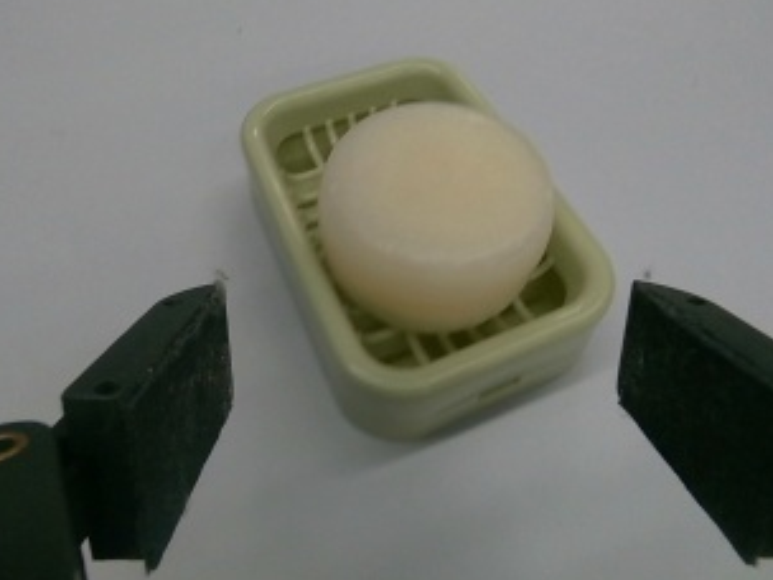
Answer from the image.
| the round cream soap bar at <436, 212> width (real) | 6 cm. |
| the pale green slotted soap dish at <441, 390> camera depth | 14 cm. |
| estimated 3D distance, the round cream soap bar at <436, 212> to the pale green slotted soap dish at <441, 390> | 5 cm. |
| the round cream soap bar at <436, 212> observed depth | 14 cm. |
